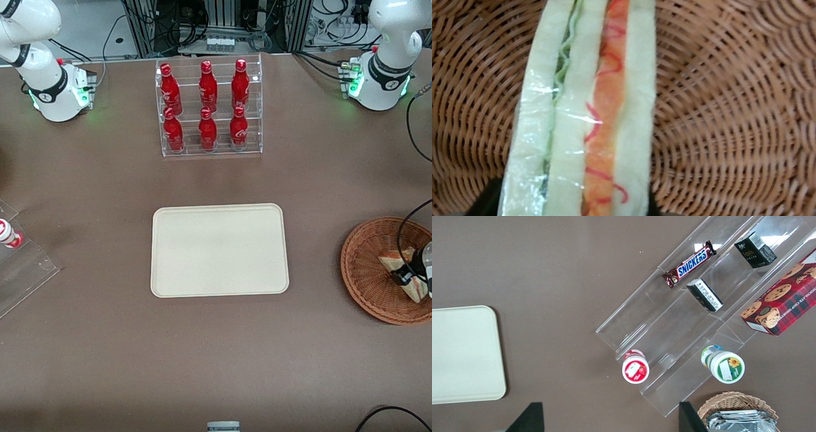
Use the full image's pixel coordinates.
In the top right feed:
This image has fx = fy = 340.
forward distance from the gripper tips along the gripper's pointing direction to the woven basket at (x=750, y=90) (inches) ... 0.8
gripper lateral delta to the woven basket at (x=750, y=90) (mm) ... right by 93
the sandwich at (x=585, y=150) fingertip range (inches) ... 2.3
